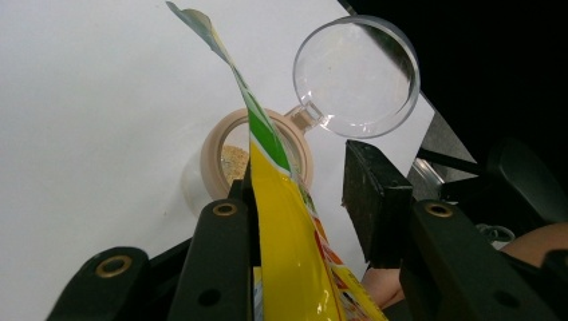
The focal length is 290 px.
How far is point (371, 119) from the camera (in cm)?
19.1
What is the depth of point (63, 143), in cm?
22.3
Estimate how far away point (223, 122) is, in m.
0.192
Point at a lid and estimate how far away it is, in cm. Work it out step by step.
Pixel: (355, 63)
Endpoints: (294, 76), (418, 76)
Apparent size = 418 - 294 = 124 px
Physical size ≈ 7.6 cm
Depth = focal length * physical size / apparent size = 290 * 7.6 / 124 = 17.8 cm
